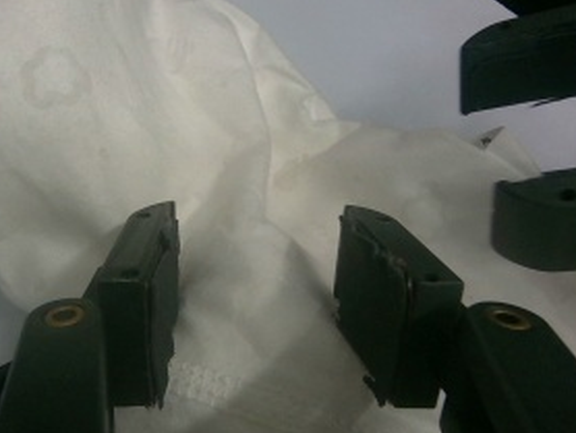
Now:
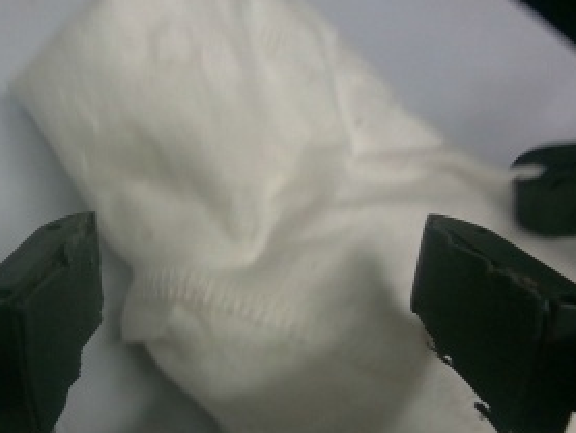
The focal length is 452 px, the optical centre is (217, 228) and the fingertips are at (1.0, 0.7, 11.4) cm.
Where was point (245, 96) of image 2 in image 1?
[145, 119]
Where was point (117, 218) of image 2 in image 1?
[12, 271]
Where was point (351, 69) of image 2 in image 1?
[272, 65]
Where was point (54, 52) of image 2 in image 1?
out of view
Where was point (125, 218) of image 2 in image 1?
[20, 271]
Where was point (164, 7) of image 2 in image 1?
[39, 32]
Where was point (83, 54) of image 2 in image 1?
out of view
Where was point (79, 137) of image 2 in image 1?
out of view
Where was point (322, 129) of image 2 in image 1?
[243, 137]
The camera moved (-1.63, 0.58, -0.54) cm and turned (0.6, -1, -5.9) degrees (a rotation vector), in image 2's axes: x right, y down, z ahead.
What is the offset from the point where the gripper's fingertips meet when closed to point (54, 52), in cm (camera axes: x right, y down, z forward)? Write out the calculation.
In image 1: out of view, so can't triangulate
Estimated depth: about 9.4 cm
Right of the camera = (x - centre x) * depth / focal length = (54 - 217) * 9.4 / 452 = -3.4 cm
Down from the camera = (y - centre y) * depth / focal length = (52 - 228) * 9.4 / 452 = -3.7 cm
Offset = (right, down, depth) - fingertips = (-3.4, -3.7, 9.4) - (1.0, 0.7, 11.4) = (-4.4, -4.4, -2.0) cm
Would closing now pinch that exact spot? no
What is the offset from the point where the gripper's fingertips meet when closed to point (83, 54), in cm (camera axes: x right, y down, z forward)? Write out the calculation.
In image 1: out of view, so can't triangulate
Estimated depth: about 9.4 cm
Right of the camera = (x - centre x) * depth / focal length = (83 - 217) * 9.4 / 452 = -2.8 cm
Down from the camera = (y - centre y) * depth / focal length = (54 - 228) * 9.4 / 452 = -3.6 cm
Offset = (right, down, depth) - fingertips = (-2.8, -3.6, 9.4) - (1.0, 0.7, 11.4) = (-3.8, -4.3, -2.0) cm
Would closing now pinch that exact spot? no
